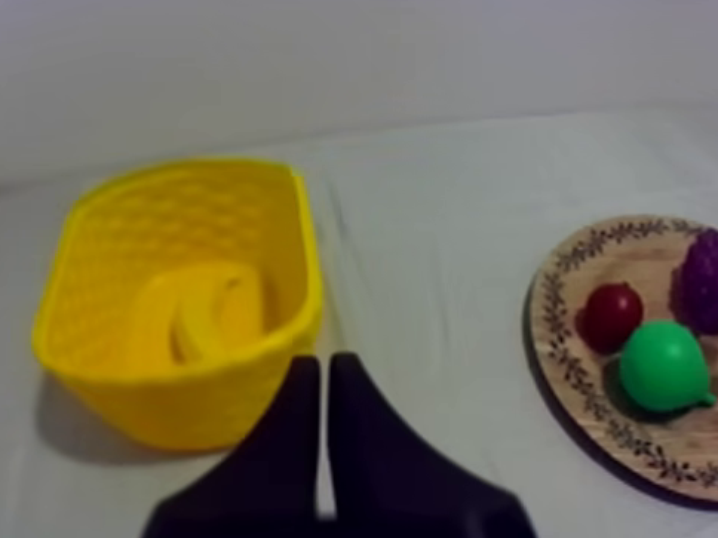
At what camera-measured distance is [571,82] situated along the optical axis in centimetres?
69.2

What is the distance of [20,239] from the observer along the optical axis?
57.2 centimetres

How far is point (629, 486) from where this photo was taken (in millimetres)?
360

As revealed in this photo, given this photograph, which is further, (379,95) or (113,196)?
(379,95)

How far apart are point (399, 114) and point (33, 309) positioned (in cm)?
47.3

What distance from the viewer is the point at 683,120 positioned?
27.90 inches

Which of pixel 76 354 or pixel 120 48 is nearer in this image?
pixel 76 354

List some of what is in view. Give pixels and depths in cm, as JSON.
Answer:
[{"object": "banana", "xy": [198, 314], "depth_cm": 46.8}, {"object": "yellow basket", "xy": [101, 276], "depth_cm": 43.4}, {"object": "board", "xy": [706, 452], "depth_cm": 36.0}, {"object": "pear", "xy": [663, 365], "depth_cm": 36.9}]

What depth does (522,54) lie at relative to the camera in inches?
25.99

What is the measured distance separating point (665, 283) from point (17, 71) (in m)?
0.741

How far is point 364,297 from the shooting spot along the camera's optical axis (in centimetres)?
49.7

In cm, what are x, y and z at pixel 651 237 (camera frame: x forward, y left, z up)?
(52.2, -29.5, 3.1)

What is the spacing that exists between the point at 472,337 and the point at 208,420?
0.225 metres

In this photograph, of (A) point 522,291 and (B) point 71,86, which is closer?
(A) point 522,291

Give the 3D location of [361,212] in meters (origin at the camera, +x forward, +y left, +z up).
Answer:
(0.581, -0.002, 0.057)

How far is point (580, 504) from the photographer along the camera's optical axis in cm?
35.2

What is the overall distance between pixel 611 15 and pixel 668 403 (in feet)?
1.674

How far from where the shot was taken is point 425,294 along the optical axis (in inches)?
19.59
